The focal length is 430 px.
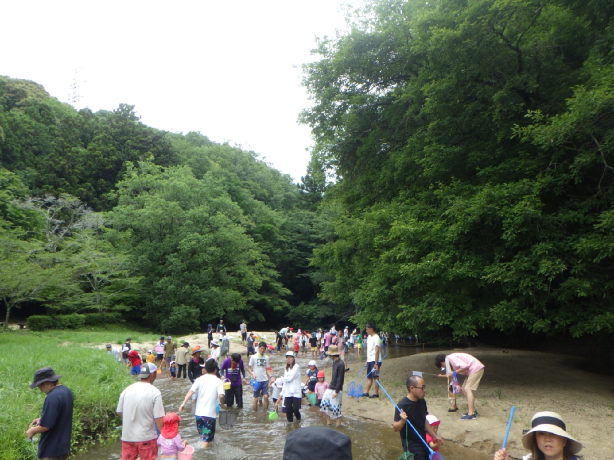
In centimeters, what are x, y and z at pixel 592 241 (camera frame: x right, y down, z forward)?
(591, 24, 891)

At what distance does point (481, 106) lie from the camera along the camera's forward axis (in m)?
12.7

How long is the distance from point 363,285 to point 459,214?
441 cm

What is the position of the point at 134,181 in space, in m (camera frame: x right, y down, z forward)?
(-16.03, -4.49, 40.03)

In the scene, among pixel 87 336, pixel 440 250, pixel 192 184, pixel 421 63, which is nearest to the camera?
pixel 440 250

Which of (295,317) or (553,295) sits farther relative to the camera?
(295,317)

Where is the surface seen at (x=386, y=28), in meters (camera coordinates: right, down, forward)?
(2.98, -7.53, 16.06)

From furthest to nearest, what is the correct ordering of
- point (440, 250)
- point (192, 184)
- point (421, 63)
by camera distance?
point (192, 184)
point (421, 63)
point (440, 250)

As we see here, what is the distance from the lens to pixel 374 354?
10.8 m

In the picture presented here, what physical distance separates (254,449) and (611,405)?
7.67m

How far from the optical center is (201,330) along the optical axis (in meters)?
38.6

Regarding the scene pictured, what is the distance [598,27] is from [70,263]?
3050 cm

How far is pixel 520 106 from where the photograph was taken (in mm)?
11703

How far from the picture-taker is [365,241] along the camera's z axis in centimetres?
1390

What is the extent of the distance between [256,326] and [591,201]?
42.1 metres

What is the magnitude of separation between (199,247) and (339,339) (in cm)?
1701

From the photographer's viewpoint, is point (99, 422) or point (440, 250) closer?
point (99, 422)

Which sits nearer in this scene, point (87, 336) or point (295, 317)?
point (87, 336)

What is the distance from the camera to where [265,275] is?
1789 inches

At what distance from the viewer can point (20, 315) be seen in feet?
115

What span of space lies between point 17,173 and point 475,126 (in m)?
41.3

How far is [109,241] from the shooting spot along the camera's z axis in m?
36.7

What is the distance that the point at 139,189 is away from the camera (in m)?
40.9
